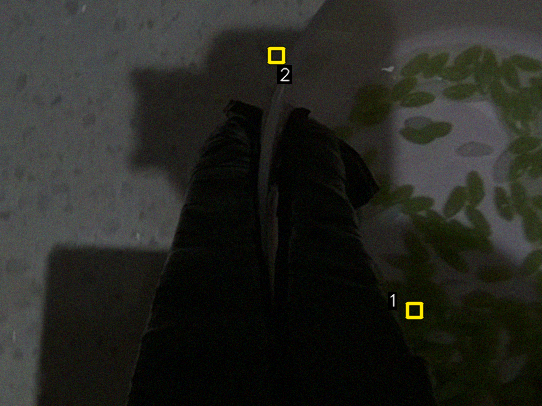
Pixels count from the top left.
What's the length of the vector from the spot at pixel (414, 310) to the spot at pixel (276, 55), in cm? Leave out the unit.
7.2

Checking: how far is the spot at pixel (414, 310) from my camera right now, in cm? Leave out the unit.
15.7

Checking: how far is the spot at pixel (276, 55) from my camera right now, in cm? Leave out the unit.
15.9

